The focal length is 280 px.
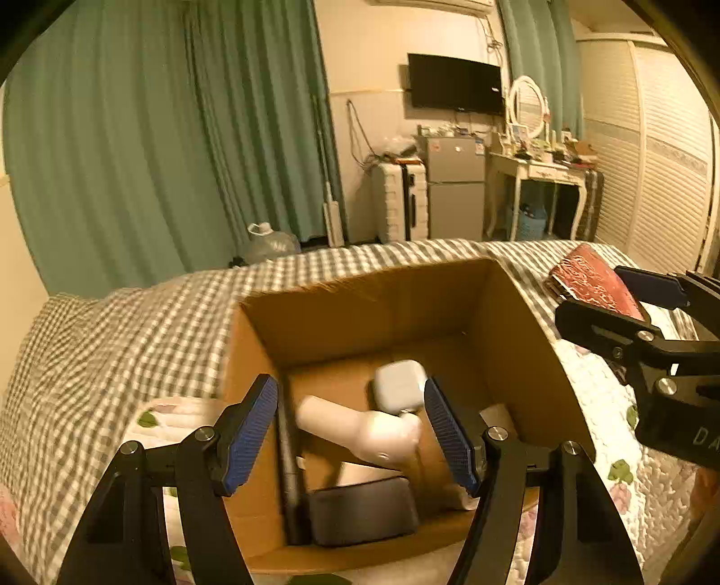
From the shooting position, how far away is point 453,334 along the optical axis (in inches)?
11.32

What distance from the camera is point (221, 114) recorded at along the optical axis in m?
1.480

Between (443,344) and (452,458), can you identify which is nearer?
(452,458)

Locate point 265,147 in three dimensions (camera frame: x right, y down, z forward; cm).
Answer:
(-60.6, -115.6, 168.7)

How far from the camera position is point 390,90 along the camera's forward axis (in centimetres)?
145.9

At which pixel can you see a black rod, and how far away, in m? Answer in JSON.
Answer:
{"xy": [288, 468], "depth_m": 0.177}

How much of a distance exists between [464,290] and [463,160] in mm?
1616

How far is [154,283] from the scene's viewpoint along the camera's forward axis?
105.6 centimetres

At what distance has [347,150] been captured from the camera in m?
1.732

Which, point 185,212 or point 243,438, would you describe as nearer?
point 243,438

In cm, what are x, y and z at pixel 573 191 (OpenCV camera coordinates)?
(176.8, -92.3, 151.0)

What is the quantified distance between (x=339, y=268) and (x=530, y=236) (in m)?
1.874

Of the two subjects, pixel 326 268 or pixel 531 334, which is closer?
pixel 531 334

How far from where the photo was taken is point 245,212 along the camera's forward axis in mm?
1963

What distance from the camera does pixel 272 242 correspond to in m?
1.418

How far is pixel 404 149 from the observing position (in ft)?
4.660

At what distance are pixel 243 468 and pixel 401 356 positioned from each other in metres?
0.223

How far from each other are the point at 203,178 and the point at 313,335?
73.86 inches
